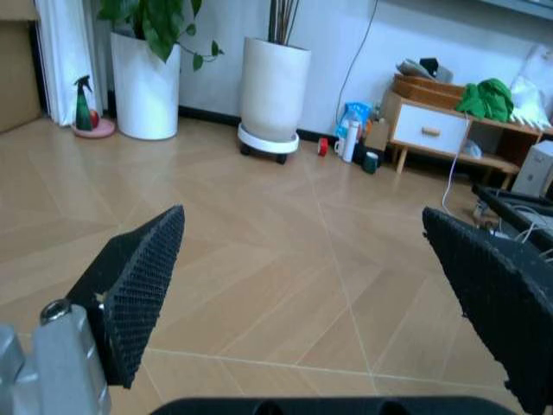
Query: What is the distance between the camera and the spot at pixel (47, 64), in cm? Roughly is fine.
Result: 147 cm.
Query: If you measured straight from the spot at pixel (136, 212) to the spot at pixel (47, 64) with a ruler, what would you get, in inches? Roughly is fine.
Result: 38 in.
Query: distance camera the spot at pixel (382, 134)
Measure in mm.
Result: 1911 mm.
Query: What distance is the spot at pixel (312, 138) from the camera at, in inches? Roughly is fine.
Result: 86 in.
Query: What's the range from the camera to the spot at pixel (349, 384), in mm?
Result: 711 mm.
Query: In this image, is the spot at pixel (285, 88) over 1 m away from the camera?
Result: Yes.
